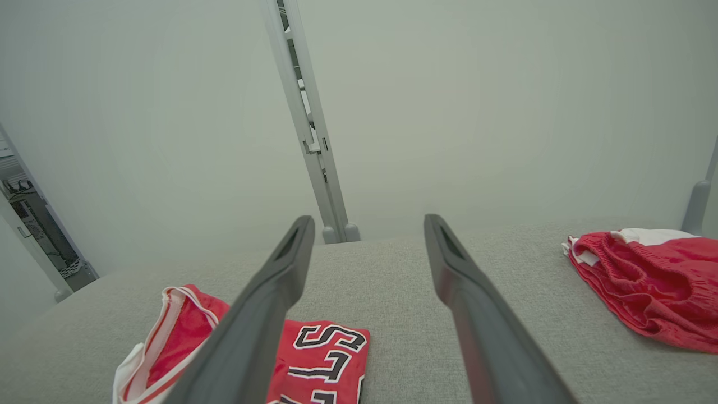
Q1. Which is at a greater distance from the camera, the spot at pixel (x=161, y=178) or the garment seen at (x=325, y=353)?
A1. the spot at pixel (x=161, y=178)

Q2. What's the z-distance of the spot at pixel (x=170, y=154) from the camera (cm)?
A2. 80.6cm

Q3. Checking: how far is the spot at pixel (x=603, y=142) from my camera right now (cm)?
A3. 65.2cm

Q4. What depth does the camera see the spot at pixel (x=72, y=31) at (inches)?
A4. 27.3in

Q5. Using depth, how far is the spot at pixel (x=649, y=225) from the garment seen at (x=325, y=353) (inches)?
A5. 18.4in

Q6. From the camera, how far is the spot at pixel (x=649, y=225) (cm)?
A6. 37.3cm

